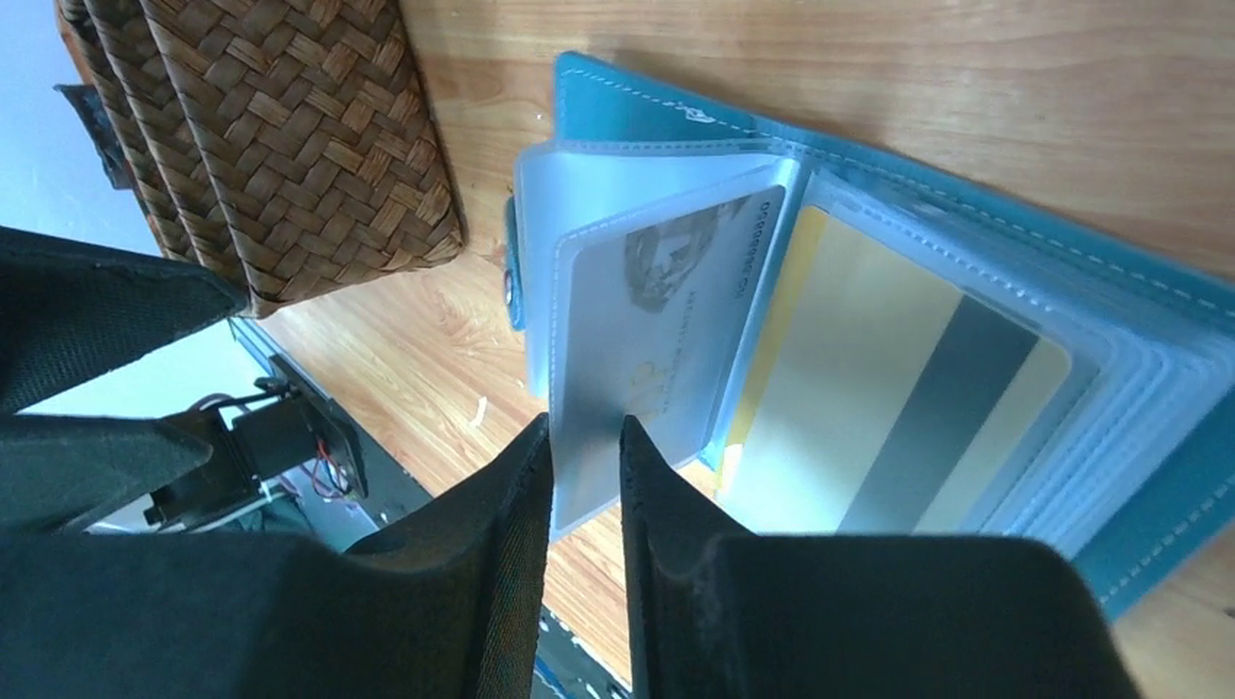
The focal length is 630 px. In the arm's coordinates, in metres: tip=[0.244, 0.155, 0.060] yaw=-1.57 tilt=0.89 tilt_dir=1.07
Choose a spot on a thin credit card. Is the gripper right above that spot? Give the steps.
Thin credit card: pixel (902, 382)
Spot straight below the gripper: (689, 374)
Gap right in the picture ≈ 0.056 m
Gap up in the picture ≈ 0.024 m
Picture right, in the arm's axes = (cos(yaw), sin(yaw)) = (cos(-1.57), sin(-1.57)) = (0.001, -1.000)
Picture up, in the arm's axes = (-sin(yaw), cos(yaw)) = (1.000, 0.001)
Move = gap right × picture right + gap up × picture up = 0.056 × (0.001, -1.000) + 0.024 × (1.000, 0.001) = (0.024, -0.056) m
Goal = tip + move = (0.244, 0.155) + (0.024, -0.056) = (0.268, 0.099) m
Length of the move = √(0.024² + (-0.056)²) = 0.061 m
Lined up (within 0.02 m)? 0.061 ≥ 0.02, so no
